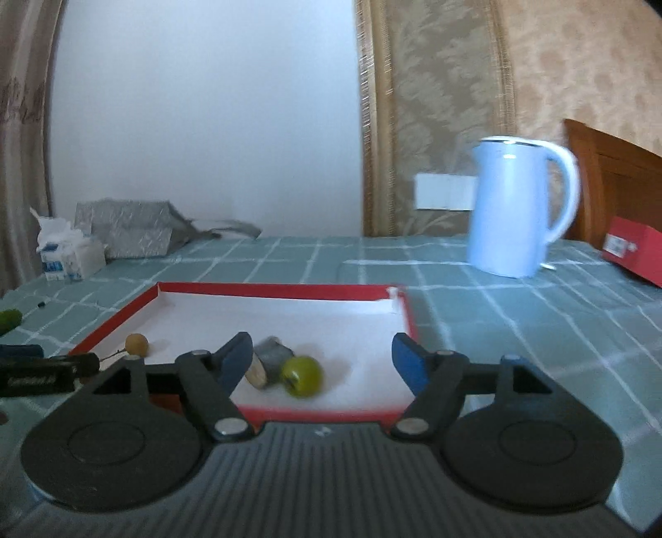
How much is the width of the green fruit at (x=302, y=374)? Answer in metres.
about 0.032 m
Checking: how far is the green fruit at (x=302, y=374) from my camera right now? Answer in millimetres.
about 216 mm
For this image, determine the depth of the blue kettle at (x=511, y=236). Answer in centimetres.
about 43.6 cm
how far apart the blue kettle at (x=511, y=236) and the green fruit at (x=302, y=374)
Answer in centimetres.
about 41.1 cm
